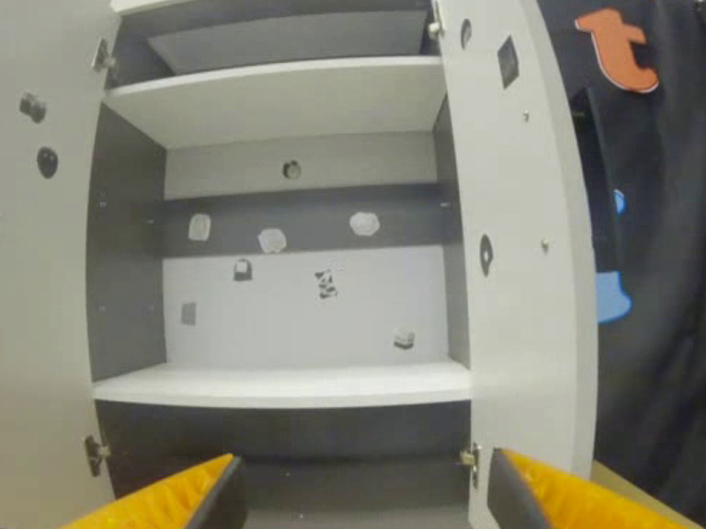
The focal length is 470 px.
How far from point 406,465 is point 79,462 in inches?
19.74

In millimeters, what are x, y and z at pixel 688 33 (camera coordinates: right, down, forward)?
(813, -648, 760)

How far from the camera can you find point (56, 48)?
410mm

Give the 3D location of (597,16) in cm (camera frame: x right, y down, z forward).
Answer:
(55.7, -65.1, 80.1)

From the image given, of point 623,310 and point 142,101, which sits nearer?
point 142,101

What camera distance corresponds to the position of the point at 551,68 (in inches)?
9.82

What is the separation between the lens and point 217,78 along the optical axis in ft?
1.75

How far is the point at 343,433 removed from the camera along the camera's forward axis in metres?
0.73

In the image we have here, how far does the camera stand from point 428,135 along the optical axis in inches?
30.00

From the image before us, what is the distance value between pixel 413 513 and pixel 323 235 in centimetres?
49.8

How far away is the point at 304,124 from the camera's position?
27.85 inches

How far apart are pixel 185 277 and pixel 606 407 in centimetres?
83.4

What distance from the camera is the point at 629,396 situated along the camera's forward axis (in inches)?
30.25

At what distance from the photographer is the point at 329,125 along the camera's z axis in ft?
2.36

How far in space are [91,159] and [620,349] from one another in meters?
0.96

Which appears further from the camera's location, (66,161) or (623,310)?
(623,310)

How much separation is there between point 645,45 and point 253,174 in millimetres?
933

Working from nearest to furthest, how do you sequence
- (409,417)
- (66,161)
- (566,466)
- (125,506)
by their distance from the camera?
(125,506)
(566,466)
(66,161)
(409,417)

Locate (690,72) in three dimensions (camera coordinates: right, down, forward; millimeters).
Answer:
(776, -510, 759)

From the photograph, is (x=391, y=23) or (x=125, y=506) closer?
(x=125, y=506)

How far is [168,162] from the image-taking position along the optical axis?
73.4 cm

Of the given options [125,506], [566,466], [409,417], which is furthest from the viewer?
[409,417]

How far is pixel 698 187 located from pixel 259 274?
89.5 centimetres
